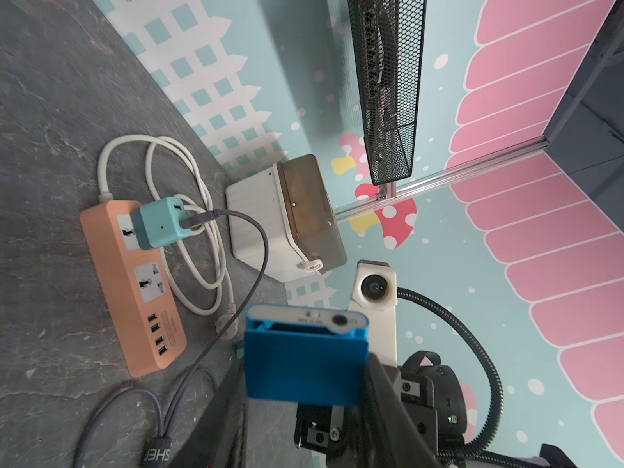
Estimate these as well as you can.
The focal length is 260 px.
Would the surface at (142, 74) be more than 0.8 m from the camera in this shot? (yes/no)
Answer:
no
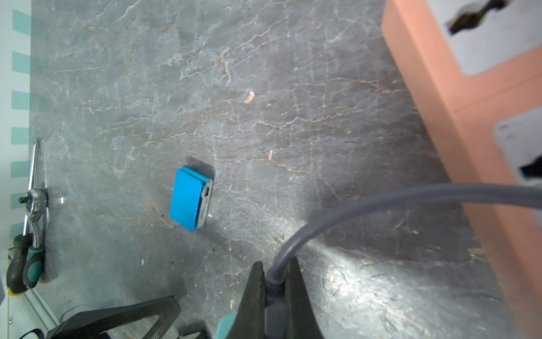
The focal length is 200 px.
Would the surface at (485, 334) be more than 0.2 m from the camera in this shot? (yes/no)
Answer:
no
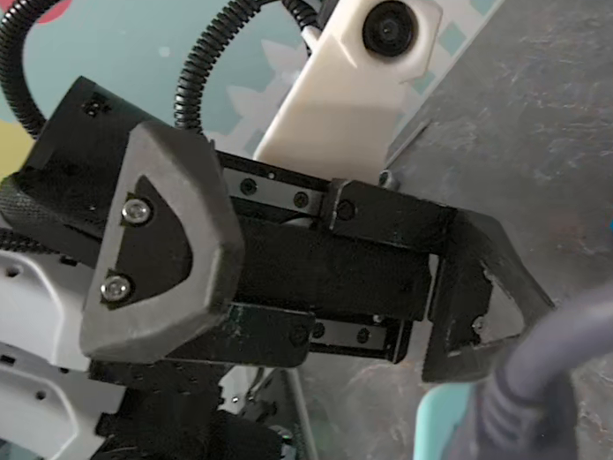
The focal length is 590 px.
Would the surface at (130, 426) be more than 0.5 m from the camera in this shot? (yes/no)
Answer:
no
